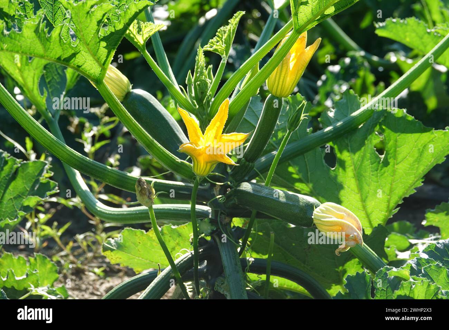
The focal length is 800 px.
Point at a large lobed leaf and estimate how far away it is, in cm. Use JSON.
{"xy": [146, 247], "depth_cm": 146.5}
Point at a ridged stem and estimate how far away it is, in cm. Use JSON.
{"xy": [267, 184], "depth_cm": 129.2}
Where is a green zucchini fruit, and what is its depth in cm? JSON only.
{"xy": [274, 203], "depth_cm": 125.8}
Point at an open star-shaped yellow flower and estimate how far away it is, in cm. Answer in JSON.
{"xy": [210, 142], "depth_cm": 116.1}
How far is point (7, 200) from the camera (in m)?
1.516
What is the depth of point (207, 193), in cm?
133.0
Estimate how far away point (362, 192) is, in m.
1.494
